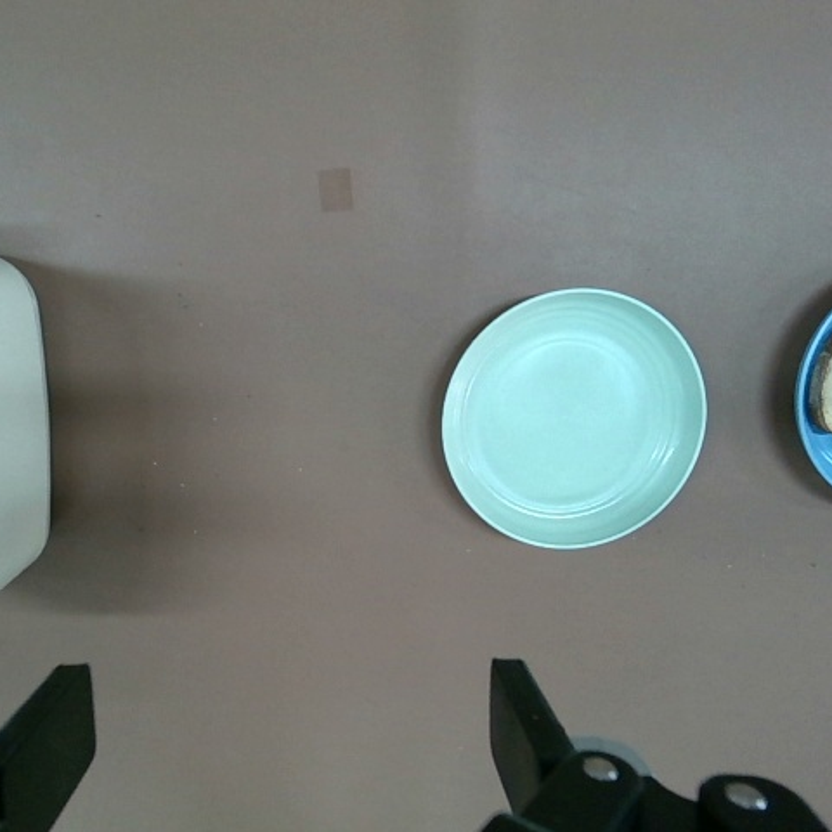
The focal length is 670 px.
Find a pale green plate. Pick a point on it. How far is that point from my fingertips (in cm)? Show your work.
Where the fingertips would meet: pixel (296, 677), depth ≈ 16.4 cm
Pale green plate: pixel (572, 423), depth ≈ 51.7 cm
Ahead = object depth - fingertip depth = 51.7 - 16.4 = 35.3 cm
Right of the fingertips ≈ 19.1 cm
Down from the fingertips ≈ -6.2 cm
Total distance = sqrt(ahead^2 + right^2 + down^2) = sqrt(35.3^2 + 19.1^2 + (-6.2)^2) = 40.6 cm
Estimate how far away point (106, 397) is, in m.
0.520
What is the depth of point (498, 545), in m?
0.543
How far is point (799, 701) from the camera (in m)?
0.569
